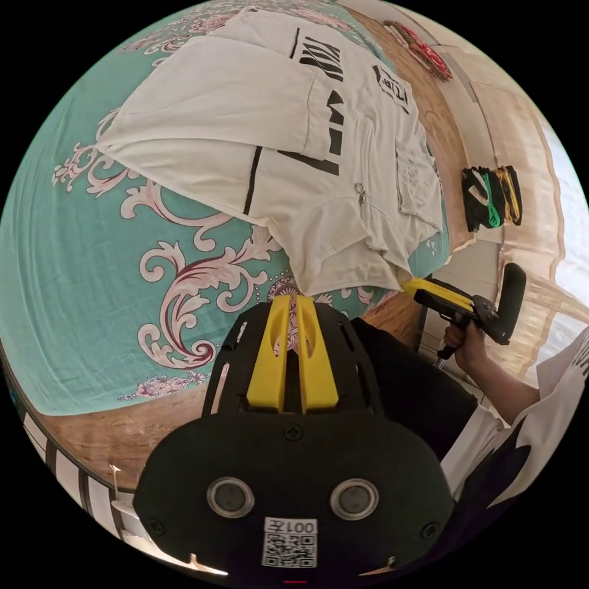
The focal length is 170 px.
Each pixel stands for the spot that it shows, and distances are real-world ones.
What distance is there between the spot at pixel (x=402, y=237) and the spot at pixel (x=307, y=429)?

Looks like 37.9 cm.

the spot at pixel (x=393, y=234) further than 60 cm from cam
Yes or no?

No

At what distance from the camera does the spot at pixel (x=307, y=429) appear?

Looks like 4.7 cm.

